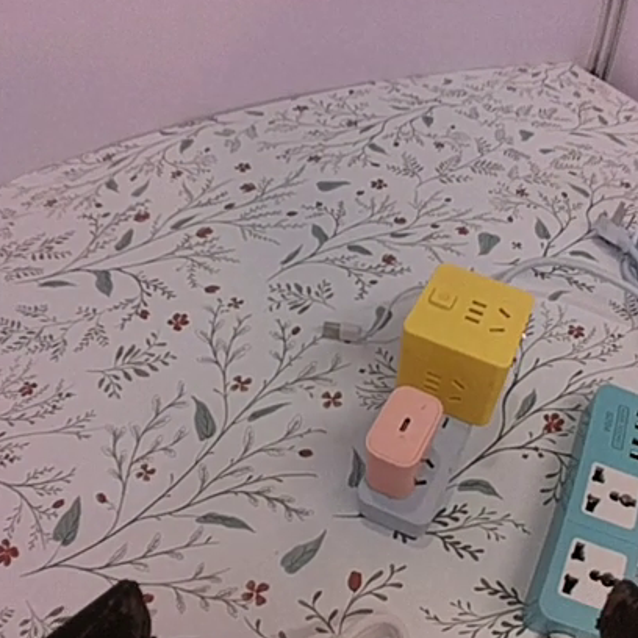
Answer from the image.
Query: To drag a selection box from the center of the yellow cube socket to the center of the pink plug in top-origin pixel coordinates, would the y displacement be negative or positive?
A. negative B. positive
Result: B.
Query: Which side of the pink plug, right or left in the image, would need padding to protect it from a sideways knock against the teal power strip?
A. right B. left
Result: A.
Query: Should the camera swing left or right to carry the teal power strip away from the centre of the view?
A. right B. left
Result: B.
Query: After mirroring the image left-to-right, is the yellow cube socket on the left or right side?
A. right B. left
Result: B.
